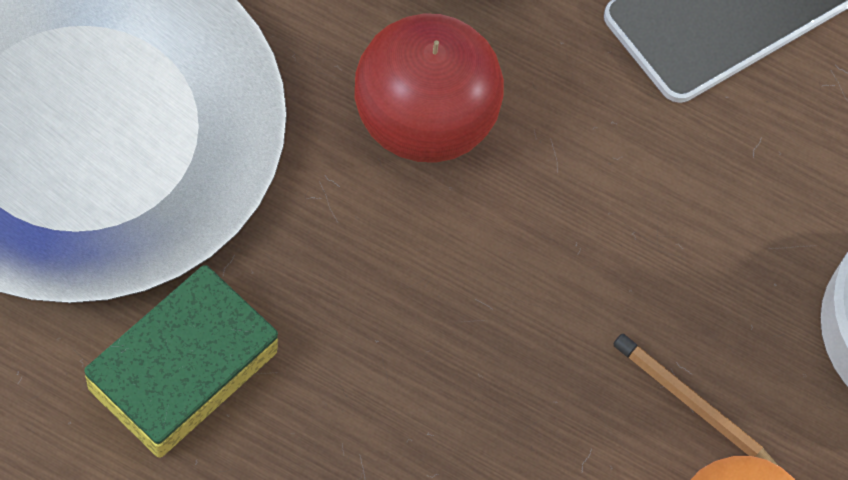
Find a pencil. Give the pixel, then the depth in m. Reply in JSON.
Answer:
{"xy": [690, 398], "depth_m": 1.036}

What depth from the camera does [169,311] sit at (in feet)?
3.33

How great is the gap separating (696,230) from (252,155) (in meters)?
0.25

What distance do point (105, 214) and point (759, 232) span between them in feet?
1.20

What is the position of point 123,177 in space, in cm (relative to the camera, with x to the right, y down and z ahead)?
(-16.7, -3.5, 107.1)

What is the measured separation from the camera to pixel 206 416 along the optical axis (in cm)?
101.5

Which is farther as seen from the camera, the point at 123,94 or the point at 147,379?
the point at 123,94

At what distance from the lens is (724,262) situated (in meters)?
1.08

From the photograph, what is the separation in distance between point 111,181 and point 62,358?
0.11 meters

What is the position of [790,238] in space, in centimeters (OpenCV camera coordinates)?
(20.8, -0.1, 109.3)

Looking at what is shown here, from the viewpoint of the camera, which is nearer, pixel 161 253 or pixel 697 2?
pixel 161 253

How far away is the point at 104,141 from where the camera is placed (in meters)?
1.08

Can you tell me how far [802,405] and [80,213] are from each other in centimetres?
40.8

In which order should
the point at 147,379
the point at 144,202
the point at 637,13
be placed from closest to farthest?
the point at 147,379, the point at 144,202, the point at 637,13

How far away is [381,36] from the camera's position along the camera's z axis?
1.06 meters

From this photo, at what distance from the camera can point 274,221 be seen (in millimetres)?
1071

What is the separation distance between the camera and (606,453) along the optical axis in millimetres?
1028

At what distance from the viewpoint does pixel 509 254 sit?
1074 millimetres
